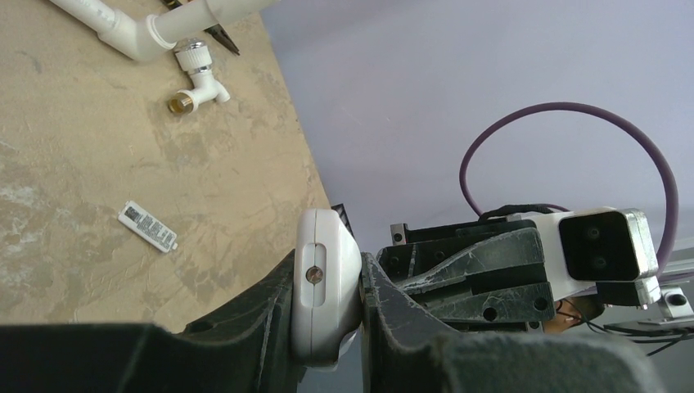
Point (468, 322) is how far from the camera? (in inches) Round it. ~8in
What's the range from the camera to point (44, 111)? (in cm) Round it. ~27cm
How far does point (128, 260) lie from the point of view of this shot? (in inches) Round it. ~12in
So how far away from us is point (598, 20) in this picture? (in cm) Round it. ~62cm
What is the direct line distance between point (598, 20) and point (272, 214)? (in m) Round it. ~0.67m
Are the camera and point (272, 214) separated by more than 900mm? no
